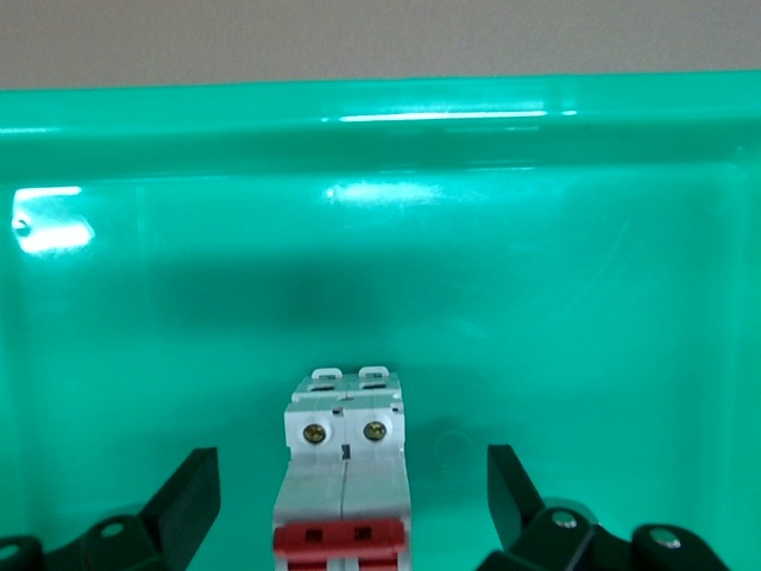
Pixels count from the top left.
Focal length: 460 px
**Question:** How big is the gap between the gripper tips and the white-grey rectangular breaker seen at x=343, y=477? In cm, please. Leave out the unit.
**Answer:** 3.1

